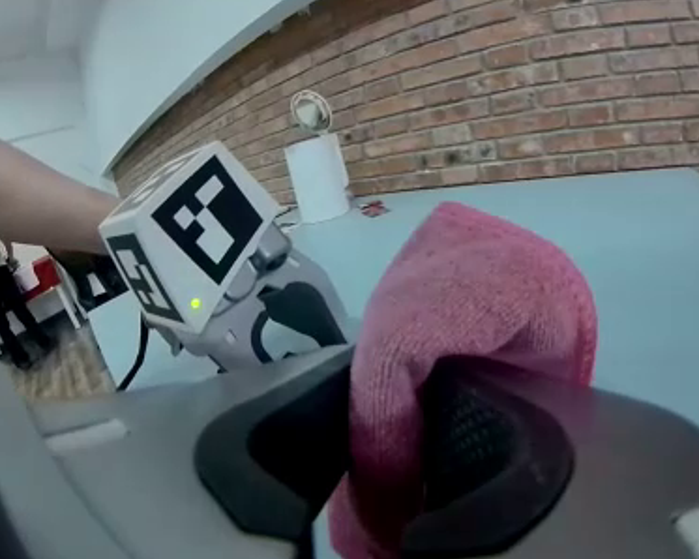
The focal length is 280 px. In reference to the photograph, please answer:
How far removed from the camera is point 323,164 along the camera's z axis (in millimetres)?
698

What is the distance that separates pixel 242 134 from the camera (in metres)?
1.147

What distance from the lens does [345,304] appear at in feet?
1.199

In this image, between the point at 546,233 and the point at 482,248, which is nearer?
the point at 482,248

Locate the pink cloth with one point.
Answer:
[469, 299]

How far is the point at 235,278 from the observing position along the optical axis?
167 millimetres

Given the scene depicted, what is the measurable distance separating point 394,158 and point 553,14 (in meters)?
0.587

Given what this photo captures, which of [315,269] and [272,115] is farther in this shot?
[272,115]

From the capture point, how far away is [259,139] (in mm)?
1099

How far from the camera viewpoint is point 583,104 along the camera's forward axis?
42.9cm

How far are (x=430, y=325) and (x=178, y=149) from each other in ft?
6.700

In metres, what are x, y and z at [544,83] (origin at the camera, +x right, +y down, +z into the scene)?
(0.454, -0.441, 0.456)

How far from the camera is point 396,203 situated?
72.9cm

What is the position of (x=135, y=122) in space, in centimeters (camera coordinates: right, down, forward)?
(-153.1, -97.5, 155.8)

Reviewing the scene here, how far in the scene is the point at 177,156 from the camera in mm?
1635

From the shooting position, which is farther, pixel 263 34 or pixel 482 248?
pixel 263 34

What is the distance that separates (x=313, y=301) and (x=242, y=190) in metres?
0.106

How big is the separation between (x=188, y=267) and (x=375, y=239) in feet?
1.423
